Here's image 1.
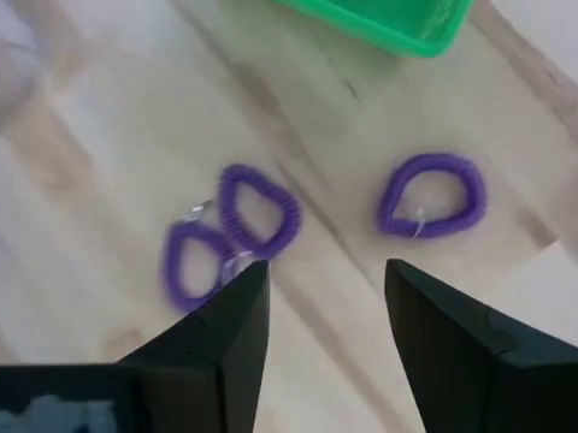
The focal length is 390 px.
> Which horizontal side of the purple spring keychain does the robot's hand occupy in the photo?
left
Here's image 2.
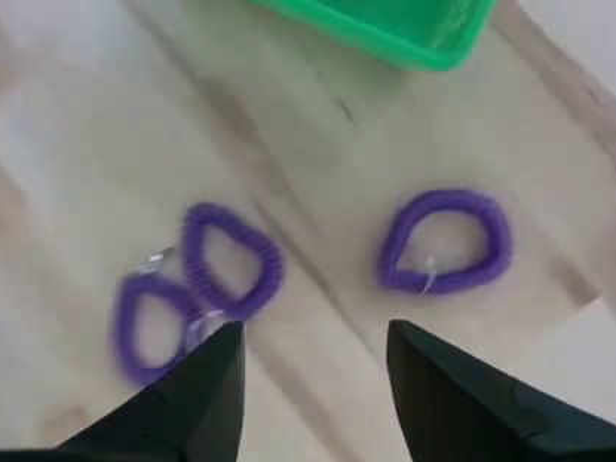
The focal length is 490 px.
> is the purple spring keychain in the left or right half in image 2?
right
